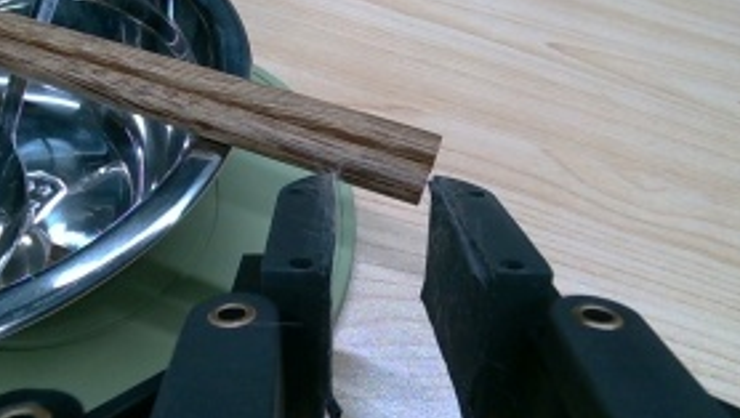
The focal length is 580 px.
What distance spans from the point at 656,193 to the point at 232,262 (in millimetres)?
140

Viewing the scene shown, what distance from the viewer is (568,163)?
0.199 meters

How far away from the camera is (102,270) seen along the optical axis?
3.62 inches

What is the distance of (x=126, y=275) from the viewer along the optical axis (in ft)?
0.468

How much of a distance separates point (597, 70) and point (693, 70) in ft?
0.142

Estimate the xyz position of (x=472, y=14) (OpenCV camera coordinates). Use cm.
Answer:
(4.3, -8.2, 24.7)

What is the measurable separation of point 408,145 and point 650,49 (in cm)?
19.9

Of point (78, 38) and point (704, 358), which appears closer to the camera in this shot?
point (78, 38)

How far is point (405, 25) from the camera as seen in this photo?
23.5cm

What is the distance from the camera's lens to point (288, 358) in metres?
0.076

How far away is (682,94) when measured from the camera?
23.3cm

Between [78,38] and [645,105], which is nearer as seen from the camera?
[78,38]

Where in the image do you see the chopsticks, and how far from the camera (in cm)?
(171, 89), 10.7 cm

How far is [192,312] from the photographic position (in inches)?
2.75

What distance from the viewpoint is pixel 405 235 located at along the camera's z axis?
6.71 inches

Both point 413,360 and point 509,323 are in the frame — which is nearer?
point 509,323

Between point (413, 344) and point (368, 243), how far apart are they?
3.2 centimetres

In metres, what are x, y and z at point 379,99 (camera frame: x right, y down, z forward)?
(0.003, -0.039, 0.205)
